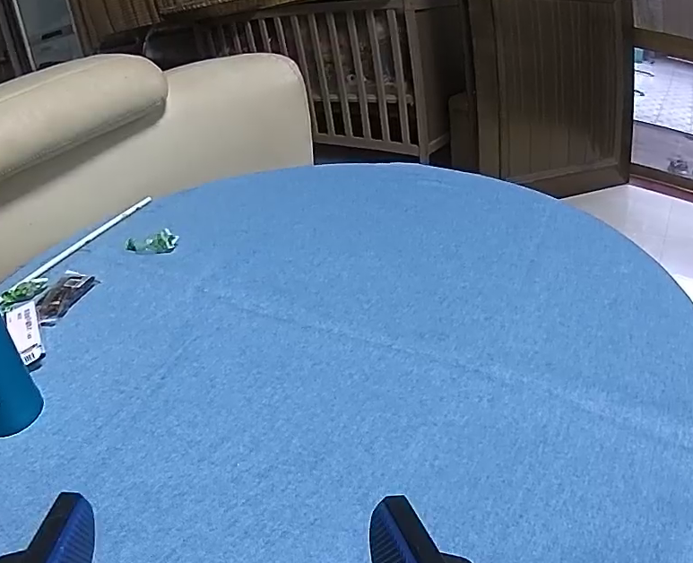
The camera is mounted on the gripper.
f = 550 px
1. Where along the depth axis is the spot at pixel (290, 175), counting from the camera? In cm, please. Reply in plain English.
The spot at pixel (290, 175) has a depth from the camera of 89.6 cm.
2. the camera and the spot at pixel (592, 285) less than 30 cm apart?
No
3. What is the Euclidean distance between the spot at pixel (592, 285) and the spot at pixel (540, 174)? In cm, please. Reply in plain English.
In the real scene, the spot at pixel (592, 285) and the spot at pixel (540, 174) are separated by 181.0 cm, point to point.
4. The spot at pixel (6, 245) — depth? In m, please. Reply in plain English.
From where the picture was taken, the spot at pixel (6, 245) is about 0.703 m away.
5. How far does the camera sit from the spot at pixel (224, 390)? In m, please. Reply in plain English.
The distance from the camera to the spot at pixel (224, 390) is 0.447 m.
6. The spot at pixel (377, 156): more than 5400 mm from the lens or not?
No
